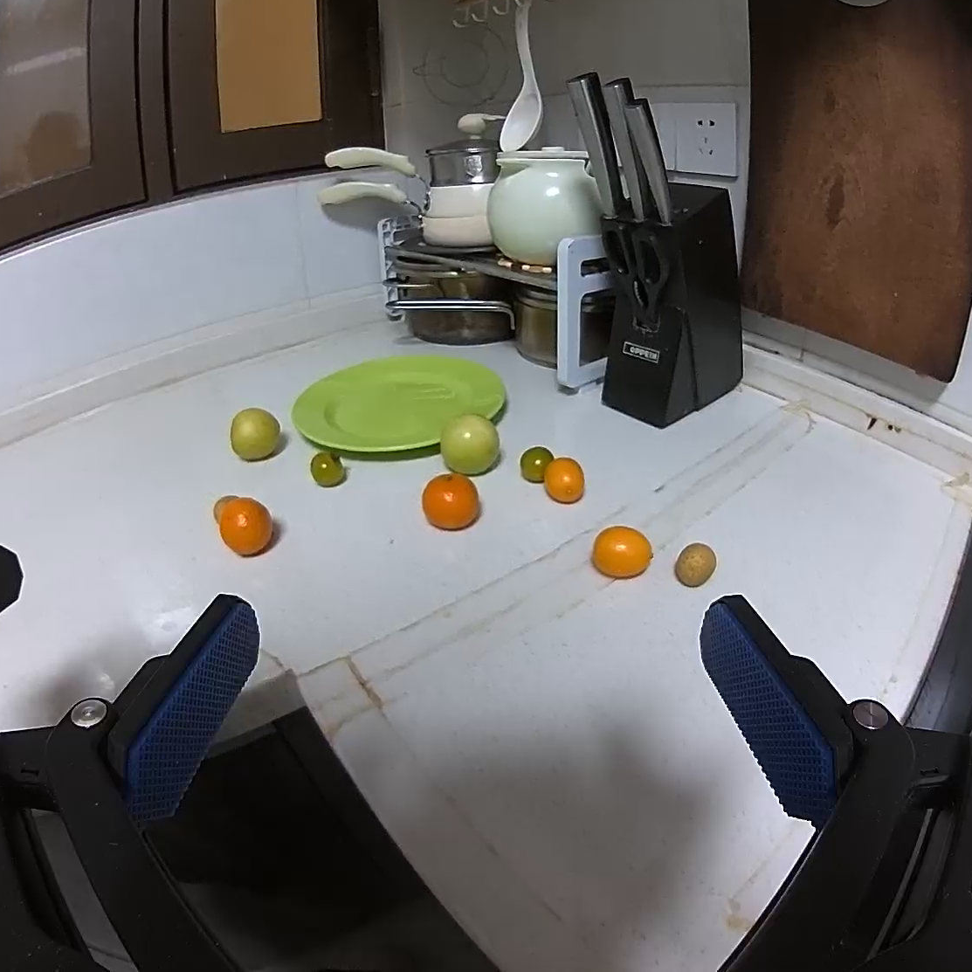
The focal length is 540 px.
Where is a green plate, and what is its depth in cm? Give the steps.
Pixel: (392, 402)
Edge pixels: (293, 415), (505, 392)
Size in pixels = √((505 − 293)² + (415 − 392)²) = 213 px
Physical size ≈ 21.7 cm
Distance = focal length × physical size ÷ size in pixels = 540 × 21.7 ÷ 213 = 55.0 cm
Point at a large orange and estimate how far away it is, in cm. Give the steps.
Pixel: (451, 500)
Edge pixels: (422, 502), (479, 502)
Size in pixels = 479 − 422 = 57 px
Physical size ≈ 4.1 cm
Distance = focal length × physical size ÷ size in pixels = 540 × 4.1 ÷ 57 = 38.8 cm
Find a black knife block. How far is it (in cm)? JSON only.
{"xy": [683, 362], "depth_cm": 48.0}
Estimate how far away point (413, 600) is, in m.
0.32
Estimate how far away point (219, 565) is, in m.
0.35
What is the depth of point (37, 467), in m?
0.48
